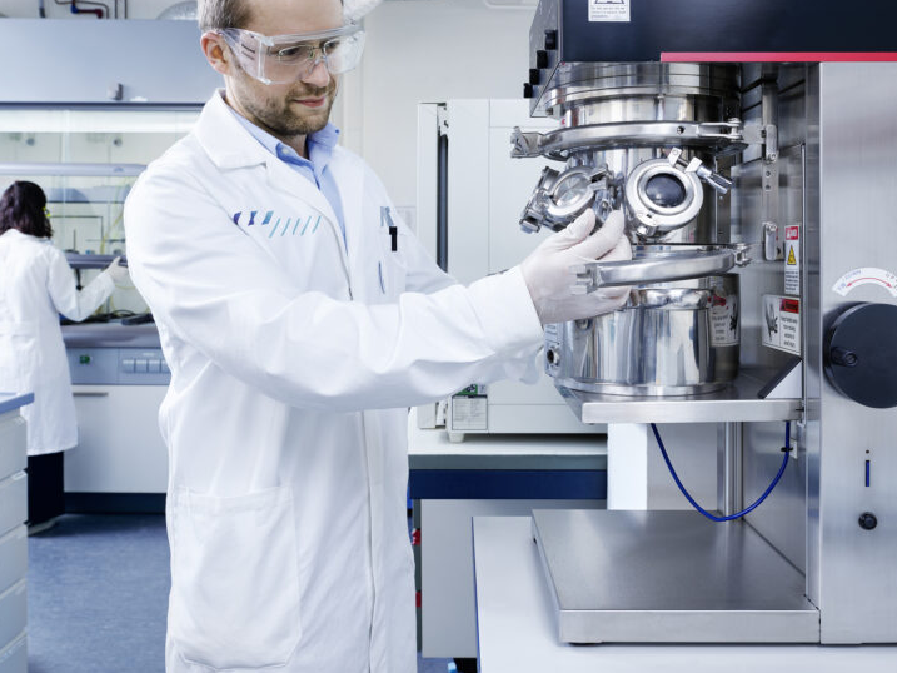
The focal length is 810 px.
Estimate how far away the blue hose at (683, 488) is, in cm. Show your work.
Opposite edges: (650, 429), (791, 429)
Physical size ≈ 19.9 cm
Size in pixels = 791 - 650 = 141 px
Depth = focal length · physical size / size in pixels = 810 · 19.9 / 141 = 114.3 cm
